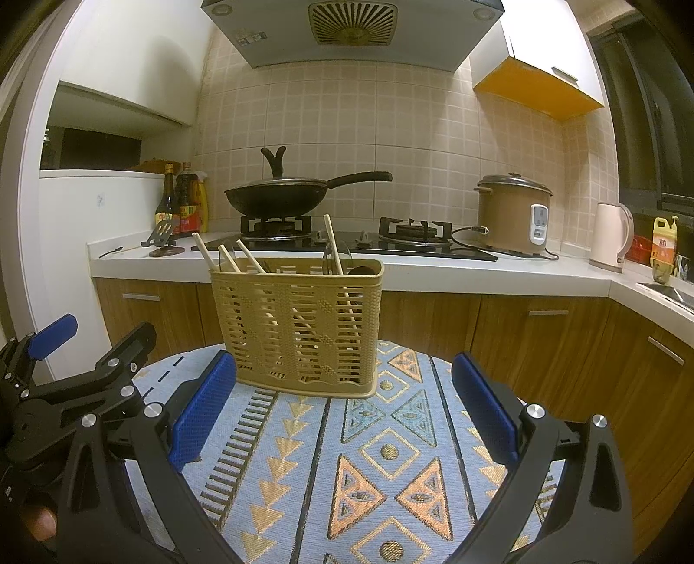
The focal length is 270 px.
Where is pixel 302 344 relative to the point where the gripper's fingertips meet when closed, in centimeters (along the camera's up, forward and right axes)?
(-2.7, 14.0, -4.5)

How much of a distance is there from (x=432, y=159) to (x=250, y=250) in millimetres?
799

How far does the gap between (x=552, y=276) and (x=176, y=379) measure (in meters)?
0.714

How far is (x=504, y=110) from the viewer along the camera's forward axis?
0.856 metres

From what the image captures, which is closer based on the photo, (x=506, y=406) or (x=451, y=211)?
(x=506, y=406)

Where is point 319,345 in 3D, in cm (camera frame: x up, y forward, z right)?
(-6.5, 26.7, -2.6)

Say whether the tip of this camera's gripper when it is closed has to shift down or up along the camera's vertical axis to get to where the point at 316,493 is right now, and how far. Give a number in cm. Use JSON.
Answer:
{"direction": "down", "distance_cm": 13.3}

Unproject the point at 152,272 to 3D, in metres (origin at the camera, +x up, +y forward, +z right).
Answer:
(0.023, 0.483, -0.428)

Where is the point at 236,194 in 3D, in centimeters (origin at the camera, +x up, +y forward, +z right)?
(23.5, 64.4, -29.0)

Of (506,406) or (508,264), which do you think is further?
(508,264)

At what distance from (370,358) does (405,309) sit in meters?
0.244

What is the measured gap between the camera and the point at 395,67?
83.7 cm

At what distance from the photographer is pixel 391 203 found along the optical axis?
3.298 ft

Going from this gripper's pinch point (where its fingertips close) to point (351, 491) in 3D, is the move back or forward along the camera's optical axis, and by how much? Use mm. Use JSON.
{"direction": "forward", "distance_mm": 38}

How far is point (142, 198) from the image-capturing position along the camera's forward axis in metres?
0.694

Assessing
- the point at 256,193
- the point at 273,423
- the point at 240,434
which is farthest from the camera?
the point at 256,193

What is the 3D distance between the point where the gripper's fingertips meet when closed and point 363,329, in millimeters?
131

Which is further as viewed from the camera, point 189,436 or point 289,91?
point 289,91

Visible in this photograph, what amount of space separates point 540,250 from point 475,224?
0.364 meters

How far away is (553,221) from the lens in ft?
3.194

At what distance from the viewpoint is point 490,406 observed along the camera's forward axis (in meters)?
0.076

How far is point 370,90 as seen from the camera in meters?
0.876

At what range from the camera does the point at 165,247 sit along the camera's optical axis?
0.528 metres

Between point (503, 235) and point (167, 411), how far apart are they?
86.5cm

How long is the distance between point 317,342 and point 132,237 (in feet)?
2.608

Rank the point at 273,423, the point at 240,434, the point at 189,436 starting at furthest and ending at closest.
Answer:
the point at 273,423
the point at 240,434
the point at 189,436

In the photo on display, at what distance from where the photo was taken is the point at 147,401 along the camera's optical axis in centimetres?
23.7
